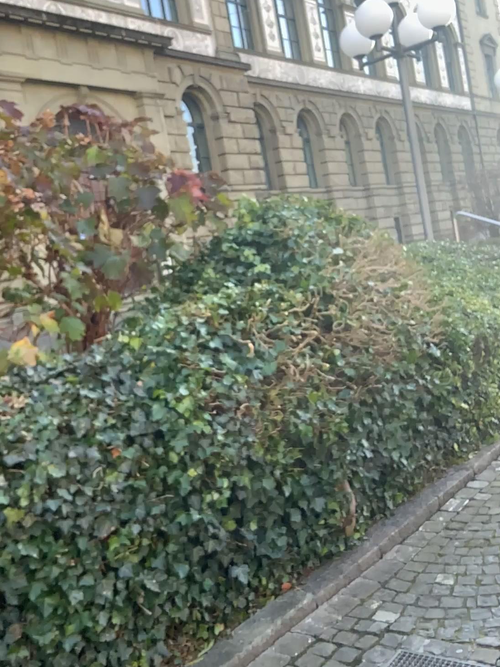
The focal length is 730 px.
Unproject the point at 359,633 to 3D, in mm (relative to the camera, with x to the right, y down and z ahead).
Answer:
(450, 1228, 3089)

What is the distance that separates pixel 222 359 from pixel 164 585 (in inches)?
40.1

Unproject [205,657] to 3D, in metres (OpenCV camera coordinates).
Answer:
(-0.17, 1.27, 2.98)

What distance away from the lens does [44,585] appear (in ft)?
8.38

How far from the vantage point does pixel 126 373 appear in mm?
3147

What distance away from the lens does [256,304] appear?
12.2 feet

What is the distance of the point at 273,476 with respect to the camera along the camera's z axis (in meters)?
3.51

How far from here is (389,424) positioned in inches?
168

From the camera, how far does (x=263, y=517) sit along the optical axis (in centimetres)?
348

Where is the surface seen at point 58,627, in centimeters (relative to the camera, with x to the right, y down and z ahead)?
(-65, 99, 256)

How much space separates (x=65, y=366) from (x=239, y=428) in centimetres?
83

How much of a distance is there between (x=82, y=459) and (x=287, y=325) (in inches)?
53.9

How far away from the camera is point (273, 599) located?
337 cm

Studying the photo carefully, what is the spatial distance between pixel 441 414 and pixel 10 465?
3.11 m

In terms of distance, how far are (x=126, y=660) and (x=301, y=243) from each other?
250 centimetres

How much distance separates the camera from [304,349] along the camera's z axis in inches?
154

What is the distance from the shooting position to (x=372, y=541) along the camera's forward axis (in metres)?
3.95
